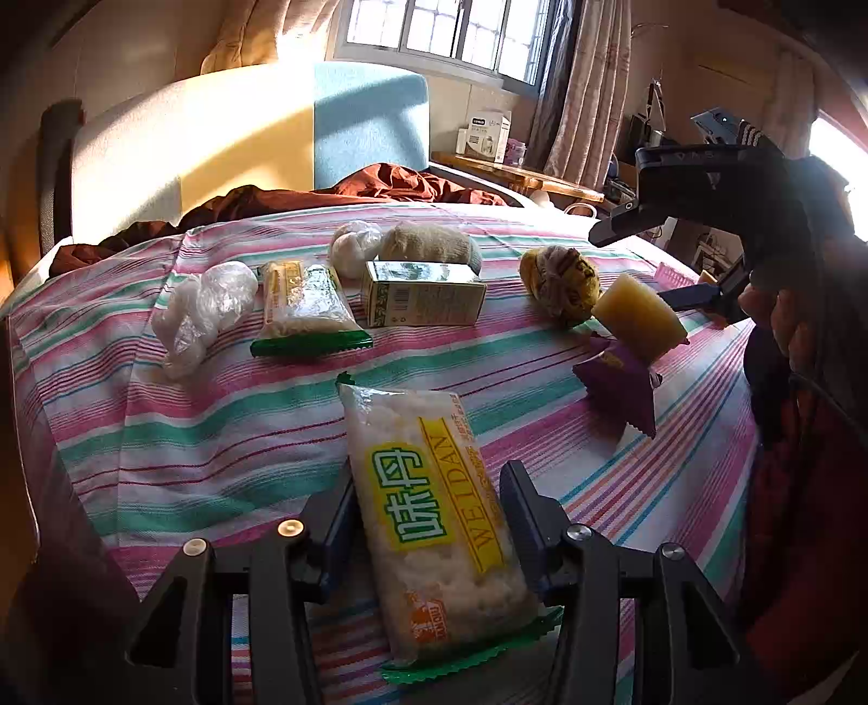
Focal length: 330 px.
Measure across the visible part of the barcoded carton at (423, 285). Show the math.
Actual size ≈ 3.9 cm
Opposite edges: (423, 262), (423, 325)
Size in pixels = 325 - 262 = 63 px
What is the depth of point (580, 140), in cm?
122.6
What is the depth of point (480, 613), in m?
0.07
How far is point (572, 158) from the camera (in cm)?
130.1
